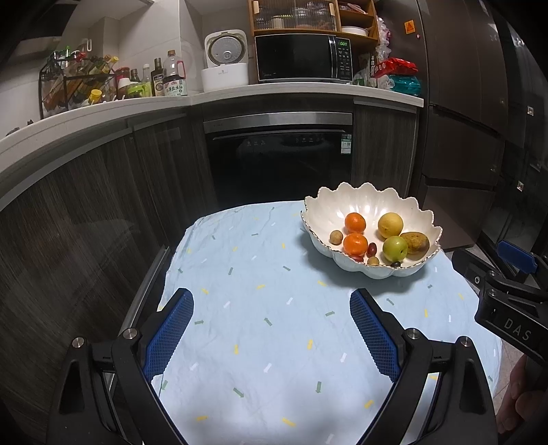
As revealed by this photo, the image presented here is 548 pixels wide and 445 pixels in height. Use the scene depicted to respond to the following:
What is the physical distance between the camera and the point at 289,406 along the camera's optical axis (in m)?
0.18

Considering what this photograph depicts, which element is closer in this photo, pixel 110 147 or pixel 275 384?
pixel 275 384

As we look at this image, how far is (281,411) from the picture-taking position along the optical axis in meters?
0.17

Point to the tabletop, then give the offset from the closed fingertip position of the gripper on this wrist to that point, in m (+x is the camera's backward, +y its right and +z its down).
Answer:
(260,342), offset (-0.123, -0.014, 0.113)

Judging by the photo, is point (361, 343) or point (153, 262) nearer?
point (361, 343)

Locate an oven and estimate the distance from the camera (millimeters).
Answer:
(279, 157), 811 millimeters

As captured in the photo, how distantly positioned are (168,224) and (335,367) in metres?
0.55

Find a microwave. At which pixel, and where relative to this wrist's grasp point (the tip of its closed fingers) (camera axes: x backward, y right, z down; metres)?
(303, 58), offset (-0.566, 0.144, -0.813)

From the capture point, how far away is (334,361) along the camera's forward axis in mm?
222

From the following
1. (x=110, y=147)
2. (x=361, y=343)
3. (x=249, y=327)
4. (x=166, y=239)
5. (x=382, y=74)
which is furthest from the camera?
(x=382, y=74)

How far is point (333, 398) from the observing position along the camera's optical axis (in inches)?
7.04

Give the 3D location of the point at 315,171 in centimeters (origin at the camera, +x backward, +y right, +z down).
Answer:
(-84.3, 18.5, -25.6)

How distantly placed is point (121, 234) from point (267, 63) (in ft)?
2.92

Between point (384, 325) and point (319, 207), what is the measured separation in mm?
387

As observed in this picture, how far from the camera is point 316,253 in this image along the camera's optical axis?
1.293 ft

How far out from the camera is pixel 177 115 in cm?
58.4

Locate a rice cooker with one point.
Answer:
(225, 58)

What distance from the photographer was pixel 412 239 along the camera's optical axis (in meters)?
0.33

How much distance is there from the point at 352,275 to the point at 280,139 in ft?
2.03

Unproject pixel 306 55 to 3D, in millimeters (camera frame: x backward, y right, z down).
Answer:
(-687, 156, -791)

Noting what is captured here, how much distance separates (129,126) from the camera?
0.35m
